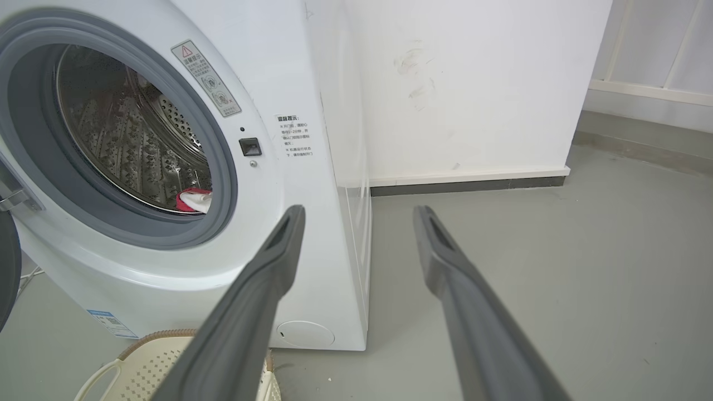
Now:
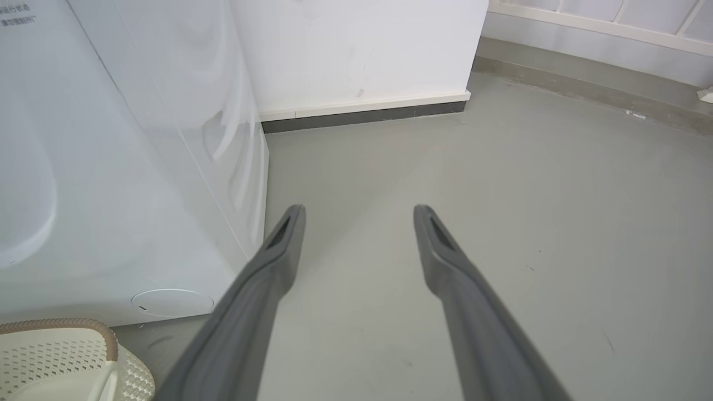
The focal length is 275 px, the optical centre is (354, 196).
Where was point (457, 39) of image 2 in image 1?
[555, 122]
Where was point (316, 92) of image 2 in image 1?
[418, 165]
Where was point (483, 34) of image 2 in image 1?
[585, 109]
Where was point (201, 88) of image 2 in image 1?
[354, 173]
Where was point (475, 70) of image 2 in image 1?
[575, 143]
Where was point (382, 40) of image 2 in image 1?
[481, 124]
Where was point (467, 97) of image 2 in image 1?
[566, 172]
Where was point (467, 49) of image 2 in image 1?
[566, 129]
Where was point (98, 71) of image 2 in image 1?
[331, 177]
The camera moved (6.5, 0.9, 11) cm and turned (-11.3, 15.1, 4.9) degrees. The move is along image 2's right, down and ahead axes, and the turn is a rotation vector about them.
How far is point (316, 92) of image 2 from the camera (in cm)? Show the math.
Match in image 1: (418, 165)
Lens distortion: small
With the camera's turn undone = (418, 165) rotated by (11.3, -15.1, -4.9) degrees = (340, 107)
Parallax in x = 340 - 316 = 24 px
Pixels from centre = 340 - 354 = -14 px
Depth = (focal length * move right - pixels from centre * move ahead) / parallax = (275 * 6.5 - (-14) * 11) / 24 = (1787.5 - (-154)) / 24 = 1941.5 / 24 = 80.9 cm
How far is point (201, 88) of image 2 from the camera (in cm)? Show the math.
Match in image 1: (354, 173)
Lens distortion: small
With the camera's turn undone = (354, 173) rotated by (11.3, -15.1, -4.9) degrees = (274, 118)
Parallax in x = 274 - 201 = 73 px
Pixels from centre = 274 - 354 = -80 px
Depth = (focal length * move right - pixels from centre * move ahead) / parallax = (275 * 6.5 - (-80) * 11) / 73 = (1787.5 - (-880)) / 73 = 2667.5 / 73 = 36.5 cm
